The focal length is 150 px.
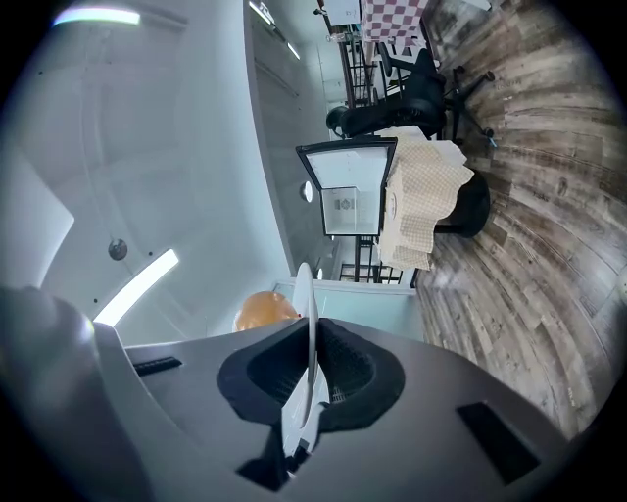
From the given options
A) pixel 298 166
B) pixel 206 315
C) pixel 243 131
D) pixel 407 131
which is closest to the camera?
pixel 407 131

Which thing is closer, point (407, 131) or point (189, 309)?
point (407, 131)

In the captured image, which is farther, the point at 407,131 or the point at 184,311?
the point at 184,311

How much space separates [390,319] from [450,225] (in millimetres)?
1477

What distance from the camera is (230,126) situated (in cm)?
157.6

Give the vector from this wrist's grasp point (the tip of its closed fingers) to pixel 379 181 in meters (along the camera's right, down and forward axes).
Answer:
(0.410, -0.465, 0.732)

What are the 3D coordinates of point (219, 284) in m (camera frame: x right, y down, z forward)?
(-1.999, 0.778, 2.752)

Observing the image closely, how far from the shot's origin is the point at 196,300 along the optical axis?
2250 mm

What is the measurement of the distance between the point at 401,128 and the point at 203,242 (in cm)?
319.2

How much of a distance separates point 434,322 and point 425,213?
1.560 m

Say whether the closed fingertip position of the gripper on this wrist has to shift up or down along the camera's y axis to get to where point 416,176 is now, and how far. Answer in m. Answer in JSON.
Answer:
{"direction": "up", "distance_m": 0.393}

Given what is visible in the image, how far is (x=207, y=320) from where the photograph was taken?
7.301 ft

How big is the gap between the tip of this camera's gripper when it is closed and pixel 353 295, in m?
2.358

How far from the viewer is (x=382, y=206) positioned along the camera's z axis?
1.021 metres

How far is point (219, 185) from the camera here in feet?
7.034

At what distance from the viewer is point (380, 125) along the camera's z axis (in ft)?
2.712

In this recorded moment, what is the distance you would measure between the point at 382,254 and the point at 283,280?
201.7 centimetres

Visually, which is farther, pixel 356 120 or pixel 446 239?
pixel 446 239

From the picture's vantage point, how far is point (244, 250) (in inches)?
111.76

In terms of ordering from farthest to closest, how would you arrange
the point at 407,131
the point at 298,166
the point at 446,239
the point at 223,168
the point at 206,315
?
the point at 298,166 > the point at 206,315 > the point at 223,168 > the point at 446,239 > the point at 407,131

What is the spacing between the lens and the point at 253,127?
153.9cm

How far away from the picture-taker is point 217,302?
251.8 centimetres

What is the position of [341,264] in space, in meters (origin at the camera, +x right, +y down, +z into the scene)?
(1.052, 0.658, 5.840)

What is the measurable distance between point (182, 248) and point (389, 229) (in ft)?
9.750

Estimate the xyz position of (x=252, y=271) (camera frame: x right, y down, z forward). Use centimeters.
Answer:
(-137.8, 51.1, 307.8)

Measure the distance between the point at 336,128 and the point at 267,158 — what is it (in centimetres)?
132.3

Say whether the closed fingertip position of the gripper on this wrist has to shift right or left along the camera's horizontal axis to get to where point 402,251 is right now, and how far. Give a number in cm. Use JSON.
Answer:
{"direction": "right", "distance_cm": 51.9}
